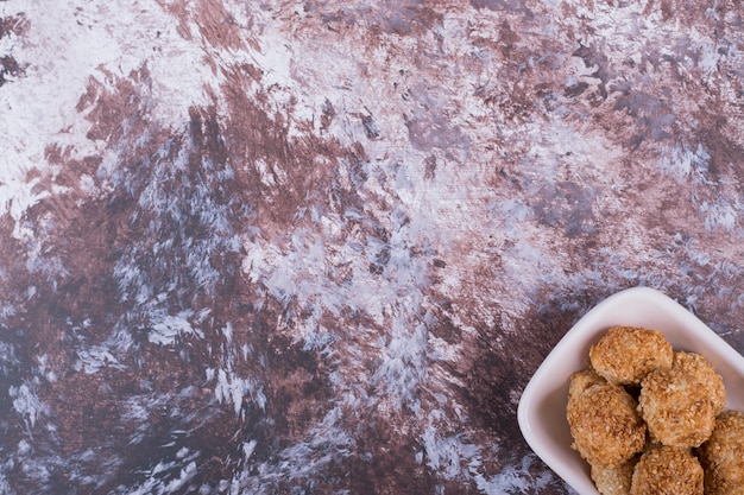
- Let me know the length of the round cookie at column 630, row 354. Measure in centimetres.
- about 4.0 cm
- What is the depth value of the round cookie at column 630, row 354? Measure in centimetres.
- about 46.3 cm
